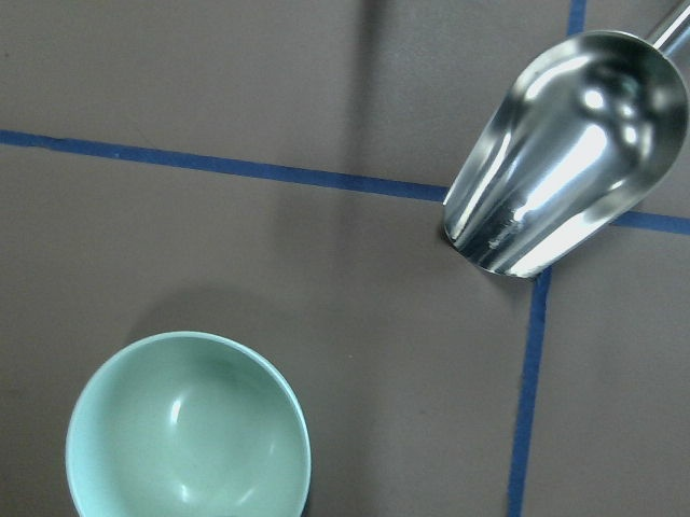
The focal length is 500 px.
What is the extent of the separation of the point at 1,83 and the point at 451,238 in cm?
31.1

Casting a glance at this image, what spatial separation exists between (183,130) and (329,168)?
96 millimetres

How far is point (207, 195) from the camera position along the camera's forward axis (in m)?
0.312

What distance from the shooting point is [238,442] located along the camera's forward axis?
0.305 metres

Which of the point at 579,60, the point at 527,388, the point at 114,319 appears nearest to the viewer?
the point at 579,60

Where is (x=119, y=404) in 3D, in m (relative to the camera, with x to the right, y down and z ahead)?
(-0.138, 0.089, 0.302)

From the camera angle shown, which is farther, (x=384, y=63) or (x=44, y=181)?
(x=44, y=181)

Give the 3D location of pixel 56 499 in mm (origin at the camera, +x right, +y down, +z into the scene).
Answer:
(-184, 155, 316)

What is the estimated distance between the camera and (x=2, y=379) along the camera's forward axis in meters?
0.322

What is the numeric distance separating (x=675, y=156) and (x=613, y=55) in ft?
0.210

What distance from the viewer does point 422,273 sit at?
296 millimetres

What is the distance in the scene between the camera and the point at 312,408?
30.0cm

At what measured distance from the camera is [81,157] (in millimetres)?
322

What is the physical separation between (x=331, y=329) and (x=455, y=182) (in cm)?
11.5

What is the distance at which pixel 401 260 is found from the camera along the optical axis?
29.8 cm

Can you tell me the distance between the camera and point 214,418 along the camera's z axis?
307 mm

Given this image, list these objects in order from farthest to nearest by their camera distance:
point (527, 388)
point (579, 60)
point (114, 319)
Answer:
point (114, 319)
point (527, 388)
point (579, 60)

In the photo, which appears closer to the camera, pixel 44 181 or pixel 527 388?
pixel 527 388

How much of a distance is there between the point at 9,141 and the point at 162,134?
106 mm

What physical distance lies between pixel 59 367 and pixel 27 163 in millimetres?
135

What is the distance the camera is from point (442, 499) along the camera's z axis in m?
0.290

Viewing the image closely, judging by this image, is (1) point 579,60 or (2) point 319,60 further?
(2) point 319,60

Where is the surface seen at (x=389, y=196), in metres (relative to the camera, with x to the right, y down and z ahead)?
(0.026, -0.036, 0.300)
